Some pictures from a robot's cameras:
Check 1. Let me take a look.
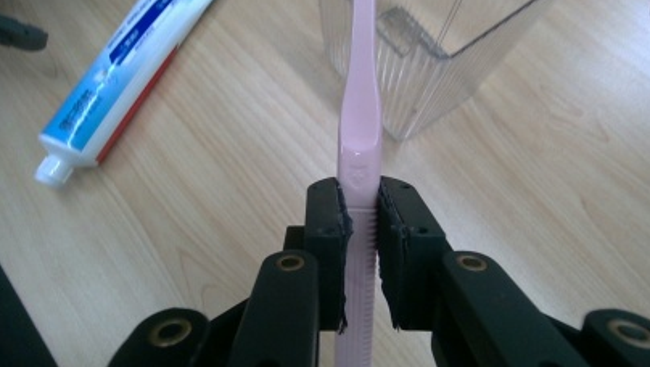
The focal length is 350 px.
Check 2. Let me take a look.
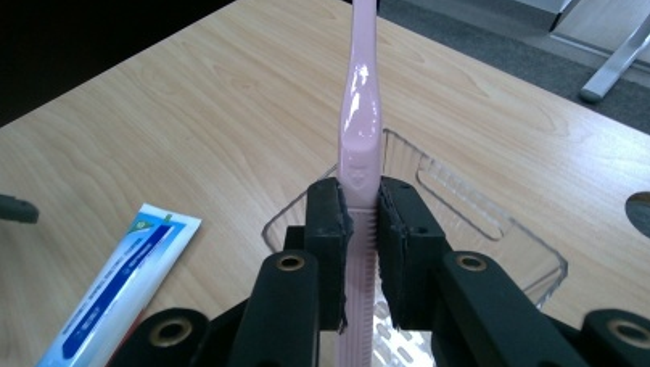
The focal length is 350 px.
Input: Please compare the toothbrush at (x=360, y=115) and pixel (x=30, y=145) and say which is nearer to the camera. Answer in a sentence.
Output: Of the toothbrush at (x=360, y=115) and pixel (x=30, y=145), the lower depth value goes to the toothbrush at (x=360, y=115).
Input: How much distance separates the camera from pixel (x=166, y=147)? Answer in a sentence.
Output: From the viewpoint of this photo, pixel (x=166, y=147) is 14.0 inches away.
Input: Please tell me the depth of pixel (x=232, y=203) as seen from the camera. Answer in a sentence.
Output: The estimated depth of pixel (x=232, y=203) from the camera is 12.3 inches.
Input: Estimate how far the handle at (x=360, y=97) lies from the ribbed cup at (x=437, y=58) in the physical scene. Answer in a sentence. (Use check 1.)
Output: The segment joining the ribbed cup at (x=437, y=58) and the handle at (x=360, y=97) has a length of 2.9 inches.
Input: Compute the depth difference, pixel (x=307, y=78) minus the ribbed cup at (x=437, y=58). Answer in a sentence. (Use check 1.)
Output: The additional distance from the camera to pixel (x=307, y=78), beyond the ribbed cup at (x=437, y=58), is 4.8 inches.
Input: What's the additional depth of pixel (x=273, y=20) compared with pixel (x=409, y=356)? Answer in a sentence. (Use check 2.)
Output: Compared with pixel (x=409, y=356), pixel (x=273, y=20) is farther from the lens by 9.5 inches.
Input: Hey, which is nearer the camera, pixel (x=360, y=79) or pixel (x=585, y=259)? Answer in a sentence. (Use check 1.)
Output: Checking pixel (x=360, y=79) against pixel (x=585, y=259), the one with less depth is pixel (x=360, y=79).
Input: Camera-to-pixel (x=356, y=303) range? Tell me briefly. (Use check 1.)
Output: The range from the camera to pixel (x=356, y=303) is 4.1 inches.
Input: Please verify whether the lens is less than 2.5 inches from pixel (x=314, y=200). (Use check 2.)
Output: no
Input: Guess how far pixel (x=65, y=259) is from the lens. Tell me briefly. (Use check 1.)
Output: The camera is separated from pixel (x=65, y=259) by 9.4 inches.
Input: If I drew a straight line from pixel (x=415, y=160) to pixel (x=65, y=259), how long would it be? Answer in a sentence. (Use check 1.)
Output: The segment joining pixel (x=415, y=160) and pixel (x=65, y=259) has a length of 10.0 inches.
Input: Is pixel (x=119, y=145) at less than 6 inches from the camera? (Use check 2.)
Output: no
